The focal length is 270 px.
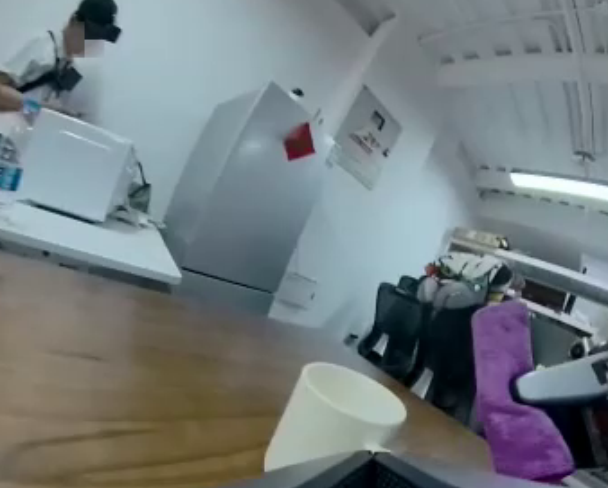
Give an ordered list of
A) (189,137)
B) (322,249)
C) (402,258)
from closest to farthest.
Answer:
(189,137), (322,249), (402,258)

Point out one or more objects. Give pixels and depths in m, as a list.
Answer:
- mug (331, 415): 0.135 m

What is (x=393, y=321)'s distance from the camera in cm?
196.0

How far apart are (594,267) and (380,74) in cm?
332.2

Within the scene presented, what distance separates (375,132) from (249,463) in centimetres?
221.9

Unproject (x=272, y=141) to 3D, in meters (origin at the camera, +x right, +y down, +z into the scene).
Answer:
(-0.147, -0.459, 1.259)

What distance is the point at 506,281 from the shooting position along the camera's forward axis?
1008 mm

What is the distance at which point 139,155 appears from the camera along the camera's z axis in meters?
1.510

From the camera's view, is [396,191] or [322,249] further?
[396,191]

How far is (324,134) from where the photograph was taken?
1411mm

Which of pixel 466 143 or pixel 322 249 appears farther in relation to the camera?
pixel 466 143

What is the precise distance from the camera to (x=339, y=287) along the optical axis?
2182 mm

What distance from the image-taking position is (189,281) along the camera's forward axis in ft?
3.870

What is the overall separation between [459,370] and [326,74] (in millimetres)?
2028

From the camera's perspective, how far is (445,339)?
3.714ft

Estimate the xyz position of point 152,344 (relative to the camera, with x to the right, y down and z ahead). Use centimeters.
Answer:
(-19.6, 11.5, 31.6)

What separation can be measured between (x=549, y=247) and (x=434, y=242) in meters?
1.745

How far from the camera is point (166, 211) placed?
5.151 ft
